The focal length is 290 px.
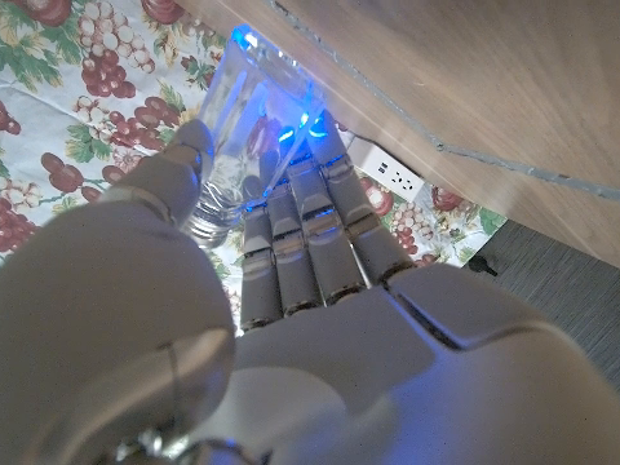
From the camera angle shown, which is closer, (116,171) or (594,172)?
(594,172)

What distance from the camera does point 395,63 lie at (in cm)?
17.7

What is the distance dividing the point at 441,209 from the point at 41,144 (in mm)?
687

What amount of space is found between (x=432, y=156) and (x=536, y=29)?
0.862 feet

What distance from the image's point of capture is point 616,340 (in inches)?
55.53

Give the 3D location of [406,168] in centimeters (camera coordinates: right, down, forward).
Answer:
(16.7, -10.2, 52.2)

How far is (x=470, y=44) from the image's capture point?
123 millimetres

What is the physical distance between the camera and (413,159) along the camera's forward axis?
433 millimetres

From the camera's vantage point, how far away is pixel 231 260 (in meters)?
0.536

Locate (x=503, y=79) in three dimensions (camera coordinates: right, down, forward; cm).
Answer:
(8.3, -6.1, 13.3)

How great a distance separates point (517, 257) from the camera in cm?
146.7

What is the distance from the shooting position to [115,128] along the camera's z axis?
1.328ft

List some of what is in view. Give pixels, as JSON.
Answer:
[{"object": "clear salt shaker", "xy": [247, 123]}]

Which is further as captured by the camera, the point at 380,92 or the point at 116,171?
the point at 116,171

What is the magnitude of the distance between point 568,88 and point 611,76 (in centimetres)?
1.6

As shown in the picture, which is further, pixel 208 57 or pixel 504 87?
pixel 208 57

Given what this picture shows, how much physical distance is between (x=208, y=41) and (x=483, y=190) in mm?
411

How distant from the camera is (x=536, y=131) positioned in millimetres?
158
